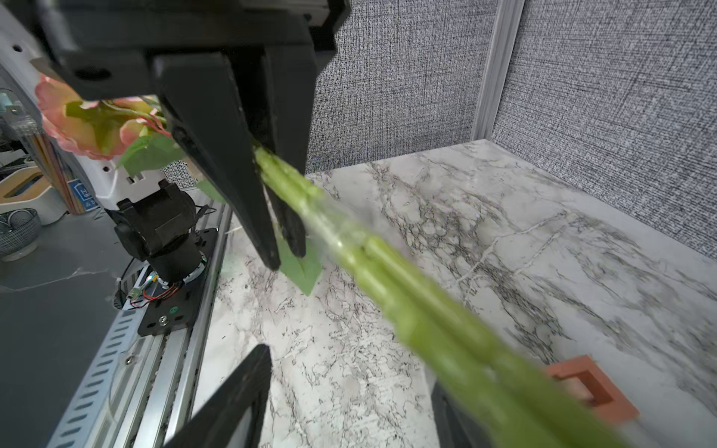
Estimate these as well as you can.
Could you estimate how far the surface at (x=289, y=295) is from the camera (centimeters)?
Maybe 37.3 cm.
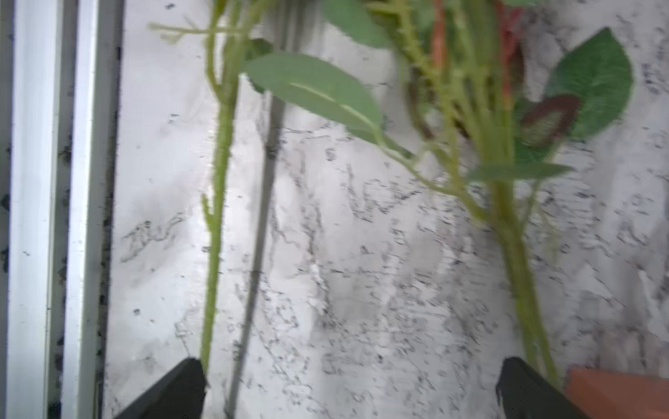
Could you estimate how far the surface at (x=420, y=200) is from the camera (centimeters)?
Maybe 16.5 cm.
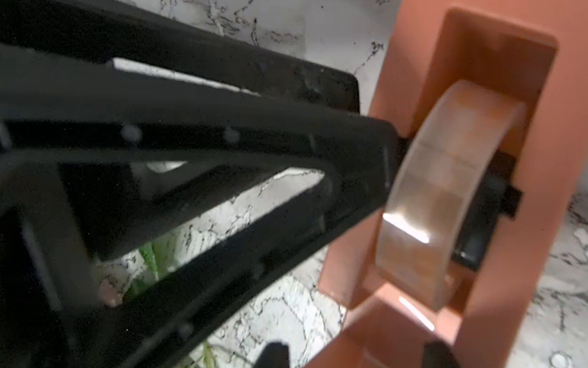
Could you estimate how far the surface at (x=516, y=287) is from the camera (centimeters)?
Maybe 8.8 cm.
